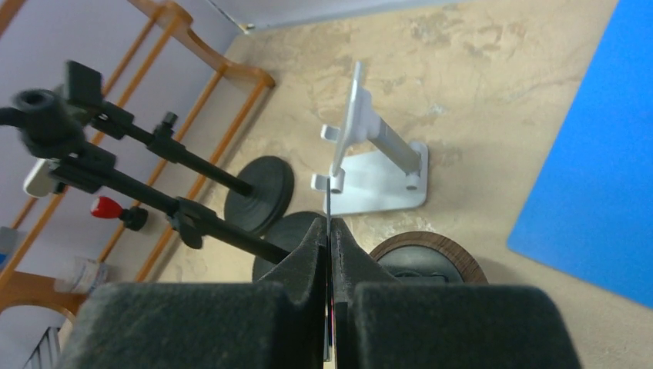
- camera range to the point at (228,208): 43.6 centimetres.
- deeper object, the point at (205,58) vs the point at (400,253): The point at (205,58).
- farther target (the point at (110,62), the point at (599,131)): The point at (110,62).
